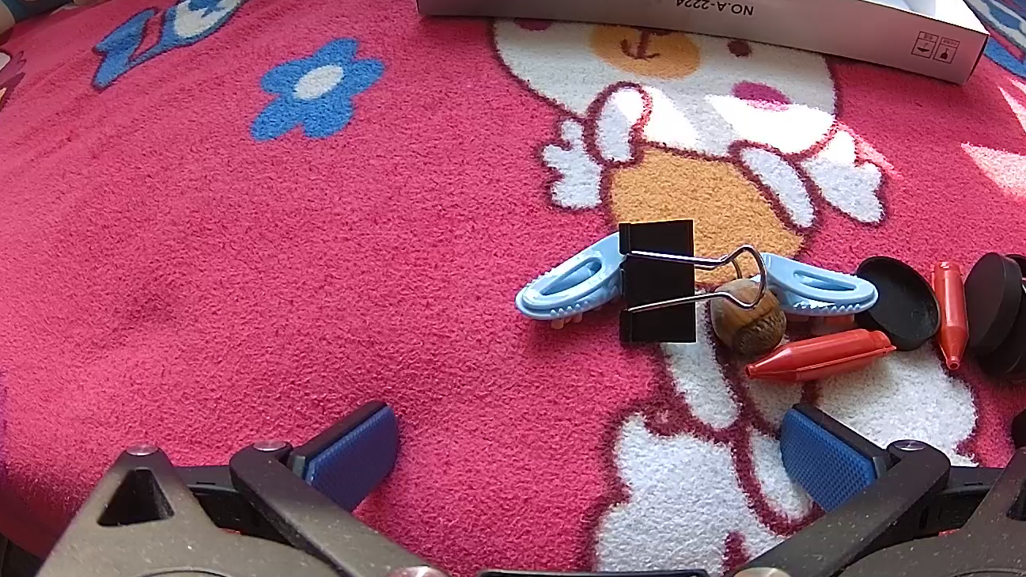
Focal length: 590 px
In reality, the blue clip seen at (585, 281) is 1.6 cm wide.
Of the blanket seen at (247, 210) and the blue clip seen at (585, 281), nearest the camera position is the blue clip.
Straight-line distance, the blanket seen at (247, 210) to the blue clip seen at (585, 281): 13.0 cm.
